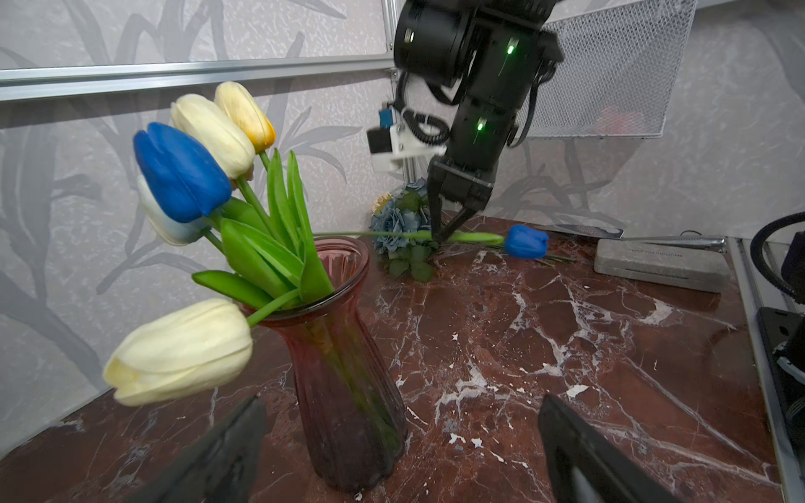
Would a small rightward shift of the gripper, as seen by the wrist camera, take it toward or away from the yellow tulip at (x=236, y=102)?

away from

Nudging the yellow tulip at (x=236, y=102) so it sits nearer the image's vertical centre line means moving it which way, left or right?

right

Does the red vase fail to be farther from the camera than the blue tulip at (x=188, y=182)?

no

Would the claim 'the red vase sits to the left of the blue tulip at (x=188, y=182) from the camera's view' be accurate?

no

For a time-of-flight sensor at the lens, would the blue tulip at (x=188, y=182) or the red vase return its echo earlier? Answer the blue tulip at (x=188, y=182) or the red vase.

the blue tulip

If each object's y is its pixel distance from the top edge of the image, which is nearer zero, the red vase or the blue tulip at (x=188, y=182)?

the blue tulip

